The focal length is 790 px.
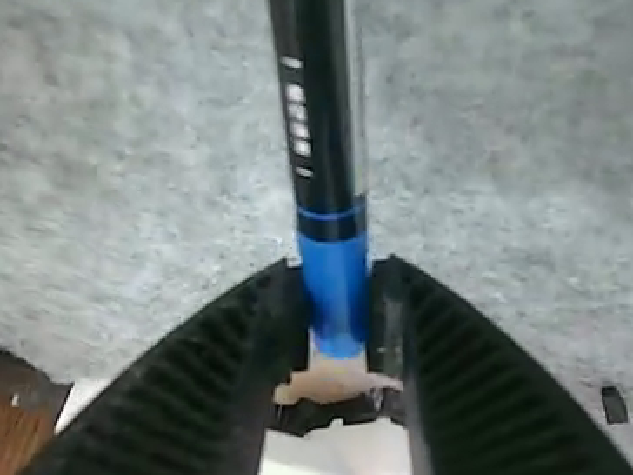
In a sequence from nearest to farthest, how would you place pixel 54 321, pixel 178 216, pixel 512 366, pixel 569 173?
pixel 512 366
pixel 569 173
pixel 178 216
pixel 54 321

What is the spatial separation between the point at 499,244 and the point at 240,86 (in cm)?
5.6

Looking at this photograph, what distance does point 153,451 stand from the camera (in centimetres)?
9.6

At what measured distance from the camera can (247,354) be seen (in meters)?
0.11

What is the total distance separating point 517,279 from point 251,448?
0.07 m

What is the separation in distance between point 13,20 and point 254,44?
1.55 inches

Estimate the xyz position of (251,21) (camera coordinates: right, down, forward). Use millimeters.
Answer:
(-10, -32, 117)

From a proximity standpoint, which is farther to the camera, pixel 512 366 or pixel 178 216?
pixel 178 216

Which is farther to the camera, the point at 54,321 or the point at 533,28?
the point at 54,321

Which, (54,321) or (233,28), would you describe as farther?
(54,321)

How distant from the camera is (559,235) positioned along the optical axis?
0.458 feet

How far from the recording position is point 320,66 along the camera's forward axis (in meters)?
0.09

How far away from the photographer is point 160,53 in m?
0.13

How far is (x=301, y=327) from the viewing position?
0.13 meters

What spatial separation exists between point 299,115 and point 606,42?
4.5cm

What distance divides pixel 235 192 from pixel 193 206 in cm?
1.1

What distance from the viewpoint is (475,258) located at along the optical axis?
0.15 meters

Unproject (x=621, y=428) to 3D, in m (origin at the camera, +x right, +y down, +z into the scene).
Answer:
(0.075, 0.047, 0.193)

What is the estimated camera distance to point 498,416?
0.318 feet

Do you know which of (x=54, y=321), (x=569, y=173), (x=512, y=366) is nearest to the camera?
(x=512, y=366)

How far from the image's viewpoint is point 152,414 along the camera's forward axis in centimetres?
10.1

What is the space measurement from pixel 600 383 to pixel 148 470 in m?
0.12

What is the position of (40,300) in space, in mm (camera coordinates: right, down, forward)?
(-68, 15, 202)
